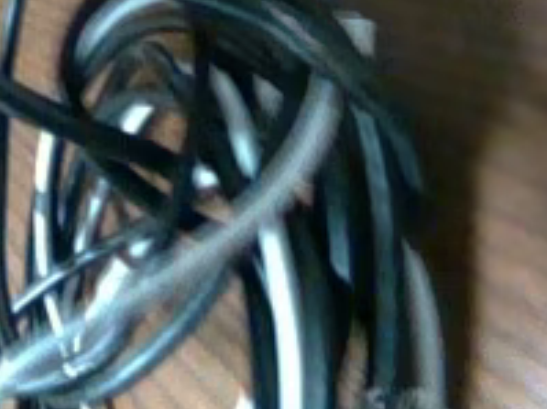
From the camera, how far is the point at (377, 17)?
6.0 in
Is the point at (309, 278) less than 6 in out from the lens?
yes
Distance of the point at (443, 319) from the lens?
5.3 in
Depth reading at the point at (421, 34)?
5.7 in
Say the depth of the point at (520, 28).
5.2 in
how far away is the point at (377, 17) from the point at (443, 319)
2.0 in
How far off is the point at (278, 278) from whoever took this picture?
5.0 in
